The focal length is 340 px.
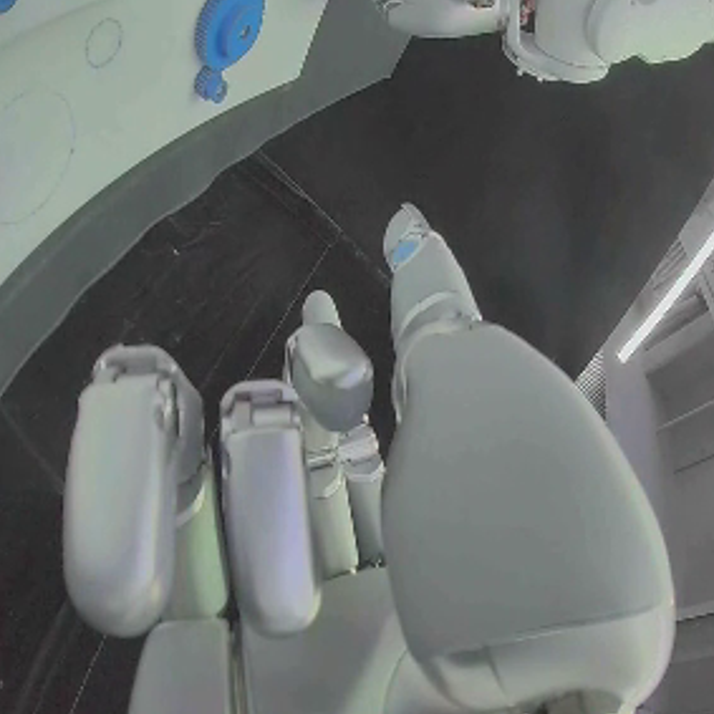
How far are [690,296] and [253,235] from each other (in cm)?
393.7

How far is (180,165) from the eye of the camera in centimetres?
27.9

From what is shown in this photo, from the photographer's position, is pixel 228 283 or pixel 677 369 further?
pixel 677 369

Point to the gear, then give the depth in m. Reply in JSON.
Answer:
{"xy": [228, 11], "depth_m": 0.186}

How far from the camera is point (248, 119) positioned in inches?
13.26

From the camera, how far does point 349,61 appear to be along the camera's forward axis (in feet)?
1.504

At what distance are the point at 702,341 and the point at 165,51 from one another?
410.5 cm

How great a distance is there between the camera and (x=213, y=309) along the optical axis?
0.809 meters

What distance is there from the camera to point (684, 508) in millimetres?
2080

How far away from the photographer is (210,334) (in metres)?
0.791

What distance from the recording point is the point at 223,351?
794 millimetres

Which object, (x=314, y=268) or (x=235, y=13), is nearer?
(x=235, y=13)

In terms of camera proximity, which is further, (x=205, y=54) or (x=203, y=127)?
(x=203, y=127)

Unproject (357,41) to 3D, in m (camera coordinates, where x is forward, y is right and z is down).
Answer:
(0.425, -0.014, -0.367)

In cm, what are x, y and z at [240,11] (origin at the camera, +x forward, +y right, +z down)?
(19.0, -8.9, -19.0)

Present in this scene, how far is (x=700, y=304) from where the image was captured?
2292 millimetres

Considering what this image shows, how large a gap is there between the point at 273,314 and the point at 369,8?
2.023 feet

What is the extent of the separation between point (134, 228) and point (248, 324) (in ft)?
1.882
